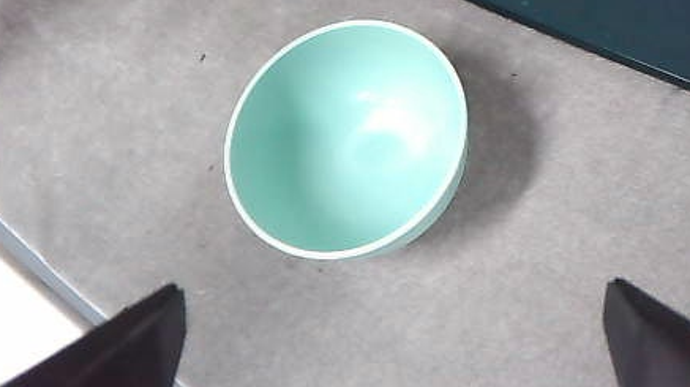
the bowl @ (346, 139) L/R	Left
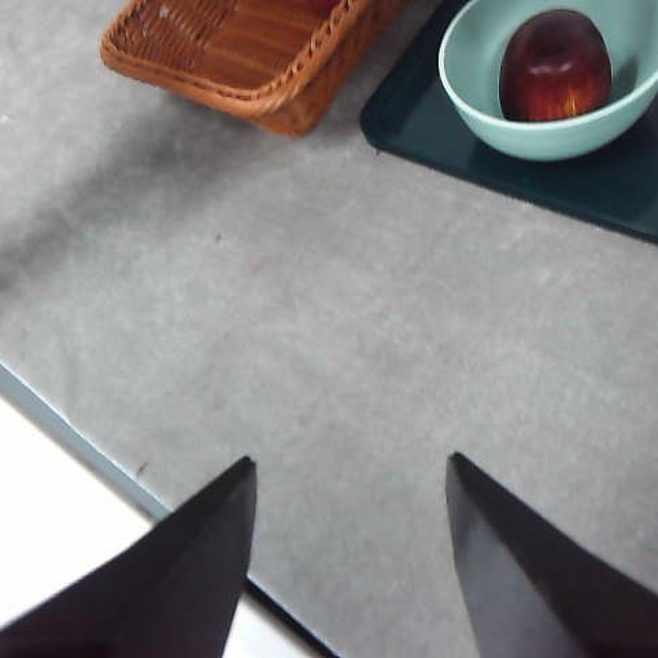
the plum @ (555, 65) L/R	Right
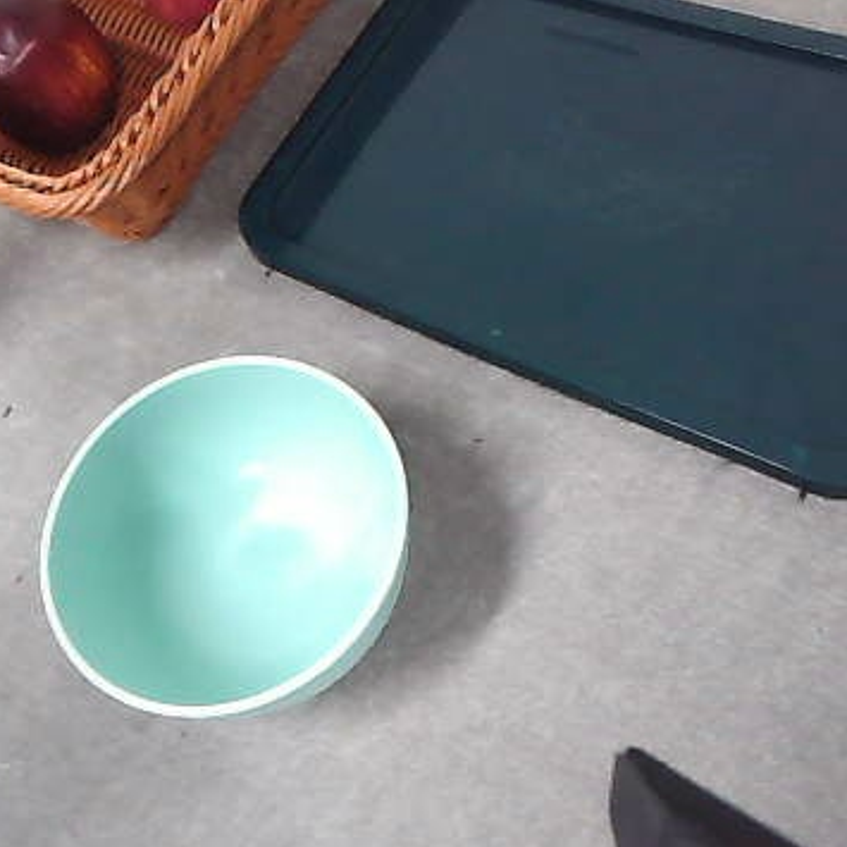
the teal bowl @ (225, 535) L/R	Left
